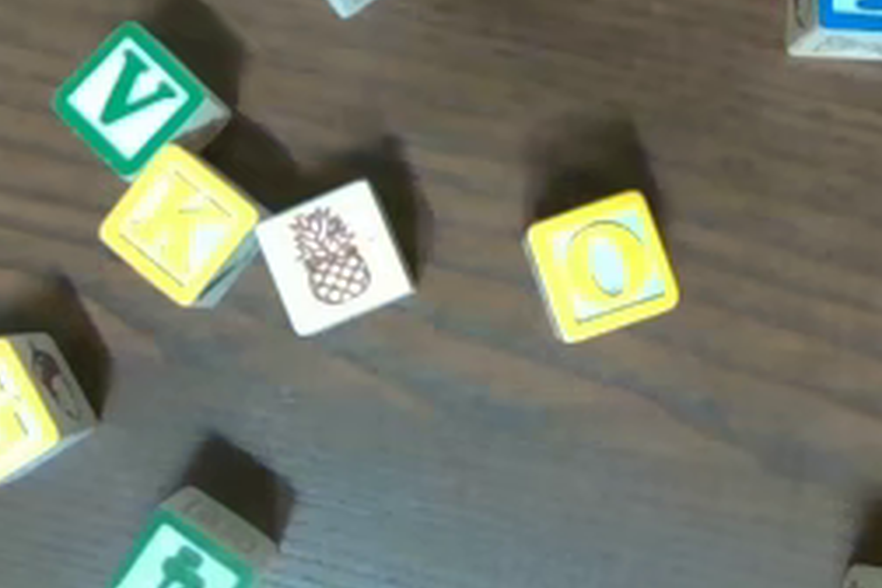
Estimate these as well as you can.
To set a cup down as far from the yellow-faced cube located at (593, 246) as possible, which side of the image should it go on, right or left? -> Left
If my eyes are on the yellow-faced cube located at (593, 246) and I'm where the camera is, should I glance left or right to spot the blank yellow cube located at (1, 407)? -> Left
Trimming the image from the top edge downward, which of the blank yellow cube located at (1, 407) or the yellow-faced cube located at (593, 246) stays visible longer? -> The blank yellow cube
